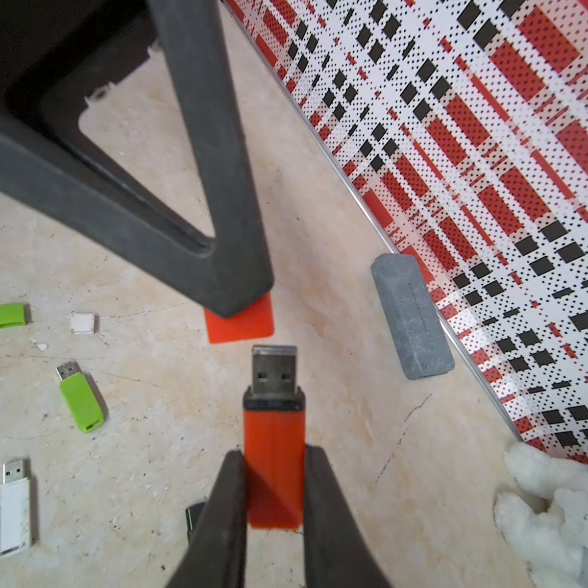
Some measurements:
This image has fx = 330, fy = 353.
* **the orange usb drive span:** 5.1 centimeters
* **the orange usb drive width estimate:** 1.6 centimeters
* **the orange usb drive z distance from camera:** 8.9 centimeters
